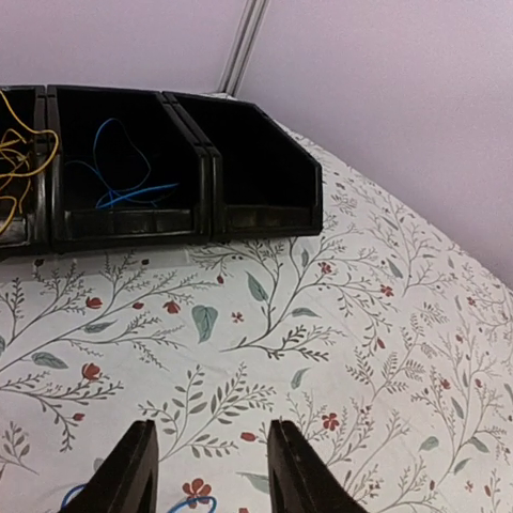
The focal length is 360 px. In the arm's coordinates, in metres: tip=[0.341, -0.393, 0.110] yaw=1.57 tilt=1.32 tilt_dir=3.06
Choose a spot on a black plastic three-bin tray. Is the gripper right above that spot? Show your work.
Black plastic three-bin tray: at (248, 182)
Where the gripper would land: (154, 497)
Error right in the picture ≈ 0.068 m
Error up in the picture ≈ 0.322 m
Picture right, in the arm's axes = (cos(yaw), sin(yaw)) = (cos(1.57), sin(1.57)) = (0.001, 1.000)
Picture up, in the arm's axes = (-sin(yaw), cos(yaw)) = (-1.000, 0.001)
Move = error right × picture right + error up × picture up = 0.068 × (0.001, 1.000) + 0.322 × (-1.000, 0.001) = (-0.322, 0.068) m
Goal = tip + move = (0.341, -0.393) + (-0.322, 0.068) = (0.019, -0.325) m
Distance to move = √((-0.322)² + 0.068²) = 0.329 m
Lined up (within 0.02 m)? 0.329 ≥ 0.02, so no
